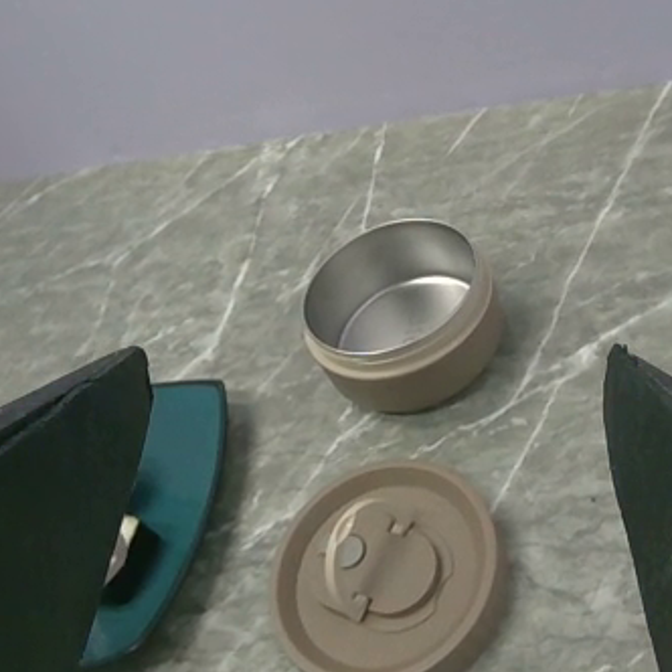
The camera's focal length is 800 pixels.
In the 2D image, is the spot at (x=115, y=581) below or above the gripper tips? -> Below.
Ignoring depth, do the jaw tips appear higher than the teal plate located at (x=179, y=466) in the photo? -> Yep.
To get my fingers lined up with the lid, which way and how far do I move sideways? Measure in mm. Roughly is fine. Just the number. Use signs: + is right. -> +1
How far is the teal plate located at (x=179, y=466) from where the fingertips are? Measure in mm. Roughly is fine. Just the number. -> 359
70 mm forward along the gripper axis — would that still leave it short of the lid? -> Nope.
